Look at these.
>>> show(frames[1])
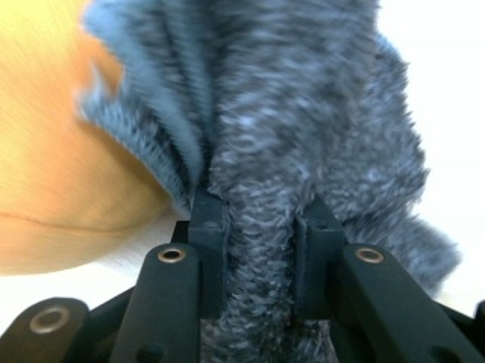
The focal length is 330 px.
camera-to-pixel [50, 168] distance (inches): 3
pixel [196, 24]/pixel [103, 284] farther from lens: pixel [103, 284]
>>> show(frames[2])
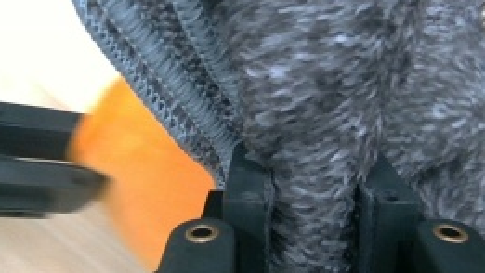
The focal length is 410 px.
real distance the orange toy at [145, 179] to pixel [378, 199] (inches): 3
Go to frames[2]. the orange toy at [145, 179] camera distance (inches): 5
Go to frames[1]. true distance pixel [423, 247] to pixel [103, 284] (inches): 5
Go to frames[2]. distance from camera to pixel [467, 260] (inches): 2
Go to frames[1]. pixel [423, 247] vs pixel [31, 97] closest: pixel [31, 97]
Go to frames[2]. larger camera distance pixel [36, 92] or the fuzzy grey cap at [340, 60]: pixel [36, 92]
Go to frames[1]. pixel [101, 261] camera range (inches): 5
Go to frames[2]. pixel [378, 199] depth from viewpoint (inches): 3
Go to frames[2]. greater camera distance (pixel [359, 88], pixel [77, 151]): pixel [77, 151]
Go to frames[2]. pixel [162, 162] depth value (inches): 5
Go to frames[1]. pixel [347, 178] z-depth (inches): 4
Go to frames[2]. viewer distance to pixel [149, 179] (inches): 5
